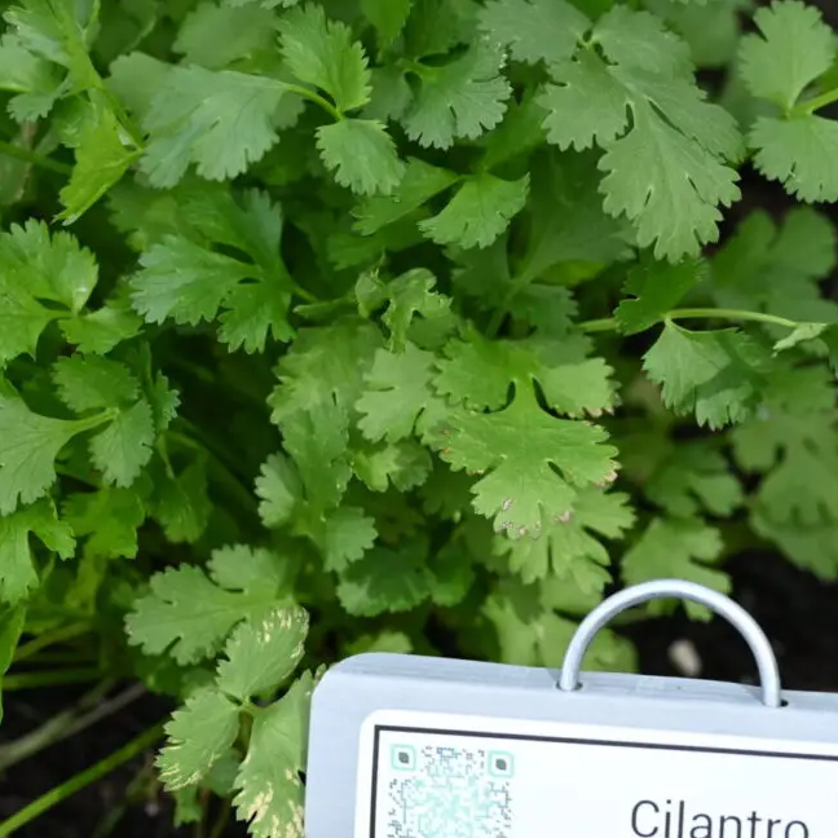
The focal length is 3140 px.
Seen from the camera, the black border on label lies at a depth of 35.3 cm.
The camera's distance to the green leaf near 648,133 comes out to 36.8 cm.
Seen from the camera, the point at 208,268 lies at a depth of 37.3 cm.
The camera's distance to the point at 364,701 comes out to 35.7 cm.
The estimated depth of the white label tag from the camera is 35.3 cm.
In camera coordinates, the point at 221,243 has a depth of 38.4 cm.
